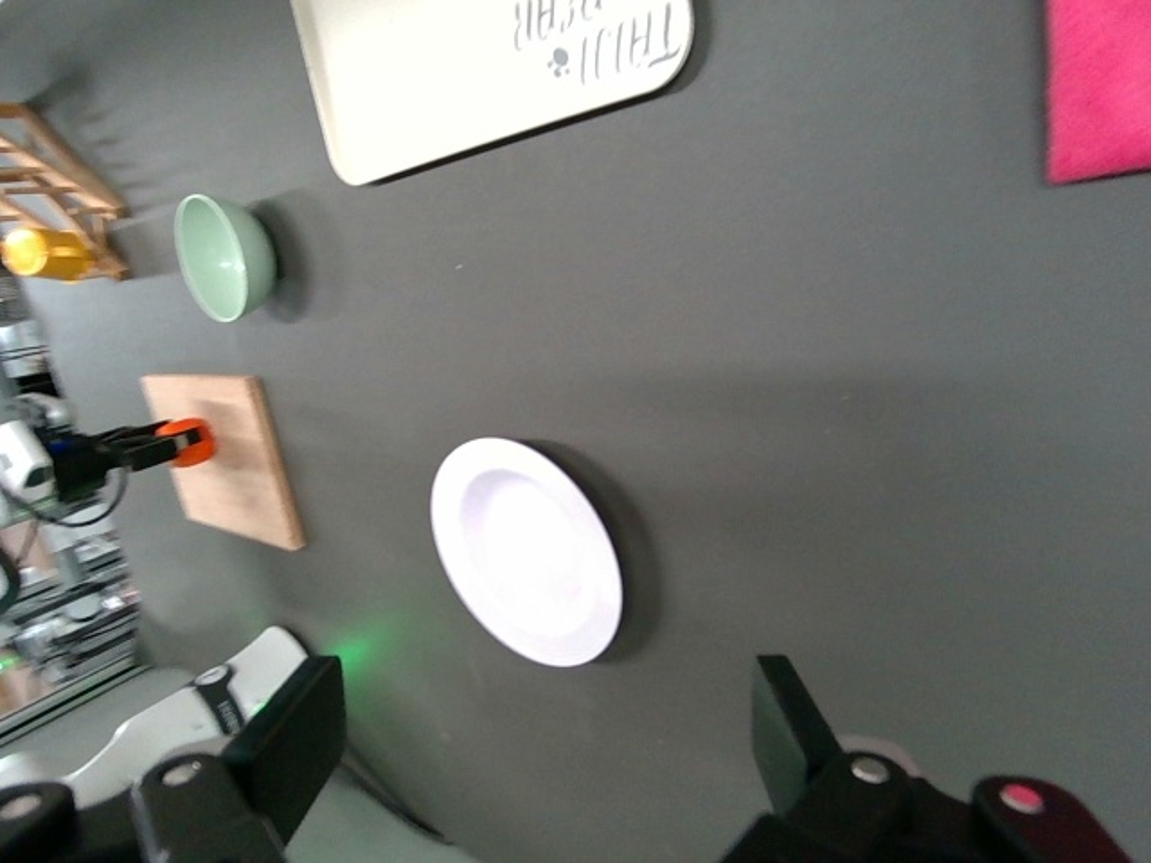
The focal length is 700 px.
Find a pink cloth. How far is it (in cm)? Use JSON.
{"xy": [1097, 36], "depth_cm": 30.0}
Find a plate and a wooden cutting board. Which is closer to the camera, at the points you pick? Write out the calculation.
Plate: pixel (526, 549), depth ~ 65.0 cm
Wooden cutting board: pixel (238, 493), depth ~ 99.4 cm
Depths: 65.0 < 99.4
Closer: plate
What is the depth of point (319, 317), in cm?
75.2
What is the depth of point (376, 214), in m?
0.643
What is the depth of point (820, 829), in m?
0.091
